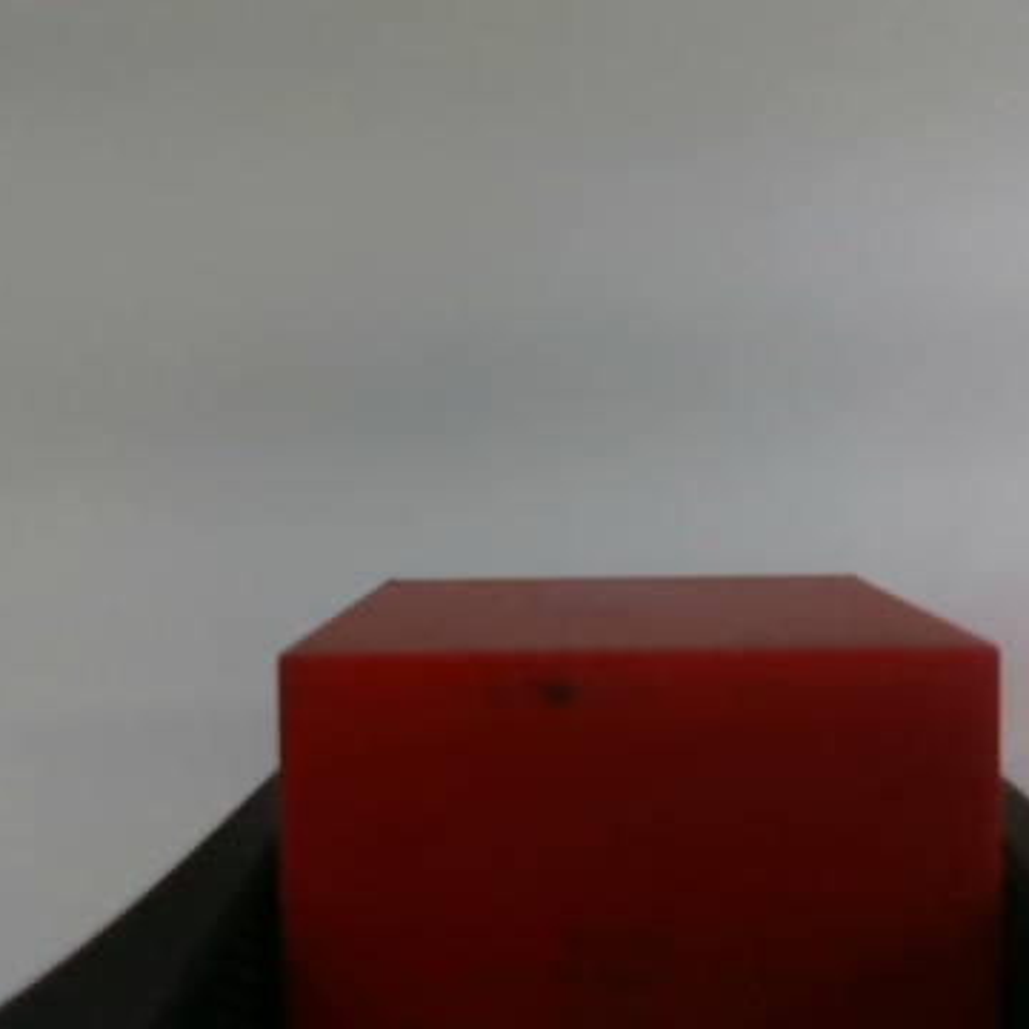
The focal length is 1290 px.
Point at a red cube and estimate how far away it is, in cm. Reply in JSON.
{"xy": [641, 796], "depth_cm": 9.3}
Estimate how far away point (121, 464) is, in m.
0.275
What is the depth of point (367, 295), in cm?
27.0
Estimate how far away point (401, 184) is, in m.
0.270
